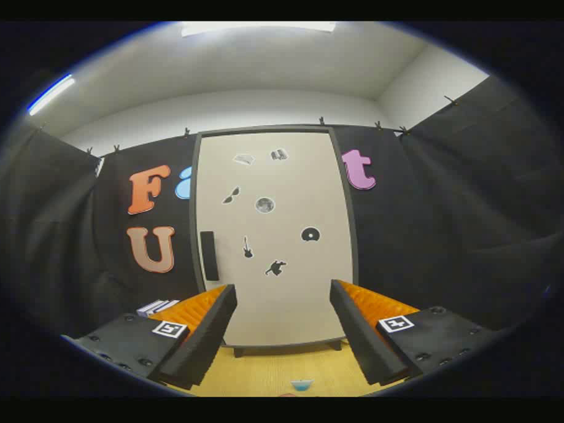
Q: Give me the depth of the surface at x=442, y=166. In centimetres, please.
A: The surface at x=442, y=166 sits about 86.9 centimetres away.
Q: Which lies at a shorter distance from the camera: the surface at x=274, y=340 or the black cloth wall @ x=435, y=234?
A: Going with the surface at x=274, y=340.
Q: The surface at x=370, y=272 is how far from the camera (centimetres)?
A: 91.2 centimetres.
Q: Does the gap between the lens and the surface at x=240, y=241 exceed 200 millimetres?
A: Yep
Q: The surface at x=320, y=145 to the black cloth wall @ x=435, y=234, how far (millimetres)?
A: 904 millimetres or so.
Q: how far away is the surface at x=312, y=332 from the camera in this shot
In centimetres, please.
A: Roughly 48.1 centimetres from the viewpoint.
